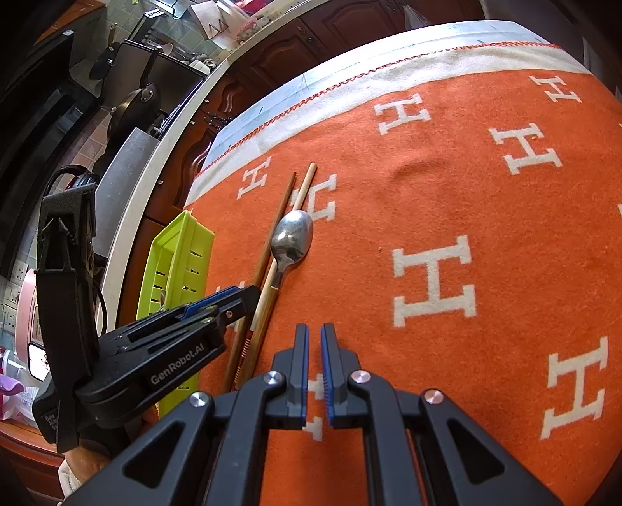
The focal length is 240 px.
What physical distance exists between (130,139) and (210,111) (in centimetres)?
28.7

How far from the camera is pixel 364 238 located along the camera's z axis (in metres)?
0.15

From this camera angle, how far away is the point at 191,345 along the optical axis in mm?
95

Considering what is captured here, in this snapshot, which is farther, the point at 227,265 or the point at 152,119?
the point at 152,119

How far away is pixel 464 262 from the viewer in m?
0.11

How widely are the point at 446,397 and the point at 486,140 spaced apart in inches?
6.26

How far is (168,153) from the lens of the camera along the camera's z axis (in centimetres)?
44.1

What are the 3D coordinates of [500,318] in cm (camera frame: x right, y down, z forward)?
(9.2, 2.5, 8.8)

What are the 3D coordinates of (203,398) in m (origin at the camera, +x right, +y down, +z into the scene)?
(-0.036, 0.043, 0.064)

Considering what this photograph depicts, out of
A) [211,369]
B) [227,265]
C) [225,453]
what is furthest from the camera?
[227,265]

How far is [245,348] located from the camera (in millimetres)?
174

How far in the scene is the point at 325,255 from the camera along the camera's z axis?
6.39 inches

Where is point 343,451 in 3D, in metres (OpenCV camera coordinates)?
(0.019, 0.107, 0.109)

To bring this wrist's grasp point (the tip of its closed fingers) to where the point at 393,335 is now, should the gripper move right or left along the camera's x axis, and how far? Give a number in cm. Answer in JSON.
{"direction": "right", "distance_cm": 4.3}

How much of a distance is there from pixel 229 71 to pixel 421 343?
1080mm

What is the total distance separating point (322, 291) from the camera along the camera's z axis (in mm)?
155

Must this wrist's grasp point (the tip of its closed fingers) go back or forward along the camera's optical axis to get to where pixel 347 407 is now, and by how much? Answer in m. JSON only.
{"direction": "back", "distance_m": 0.061}

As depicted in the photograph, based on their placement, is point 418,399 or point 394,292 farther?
point 394,292

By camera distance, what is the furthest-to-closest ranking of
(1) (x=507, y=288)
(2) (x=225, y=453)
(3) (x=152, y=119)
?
(3) (x=152, y=119)
(1) (x=507, y=288)
(2) (x=225, y=453)

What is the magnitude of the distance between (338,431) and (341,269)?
0.10 meters

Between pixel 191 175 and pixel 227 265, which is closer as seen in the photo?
pixel 227 265

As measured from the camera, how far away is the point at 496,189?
4.09 inches

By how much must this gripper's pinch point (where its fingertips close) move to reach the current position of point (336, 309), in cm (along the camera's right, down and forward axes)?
(1.4, -1.1, 1.5)

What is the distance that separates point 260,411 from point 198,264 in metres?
0.21

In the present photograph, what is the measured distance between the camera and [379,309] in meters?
0.13

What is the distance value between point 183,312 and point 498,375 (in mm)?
206

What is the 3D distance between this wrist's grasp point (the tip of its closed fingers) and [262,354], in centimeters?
6.1
